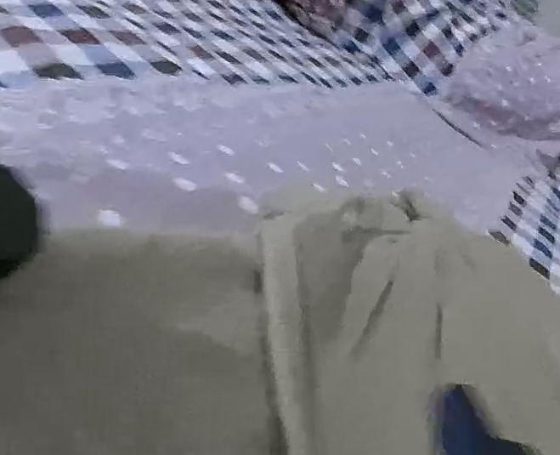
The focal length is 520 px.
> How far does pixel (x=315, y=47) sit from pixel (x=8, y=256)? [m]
Around 0.702 meters, point to point.
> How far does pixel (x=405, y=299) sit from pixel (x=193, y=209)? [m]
Around 0.095 meters, point to point.
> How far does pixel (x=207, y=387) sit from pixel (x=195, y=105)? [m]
Around 0.212 meters, point to point.
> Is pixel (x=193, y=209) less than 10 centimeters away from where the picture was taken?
No
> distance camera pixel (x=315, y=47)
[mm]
About 716 millimeters from the camera.
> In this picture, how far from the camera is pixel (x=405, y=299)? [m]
It's 0.214 meters away.
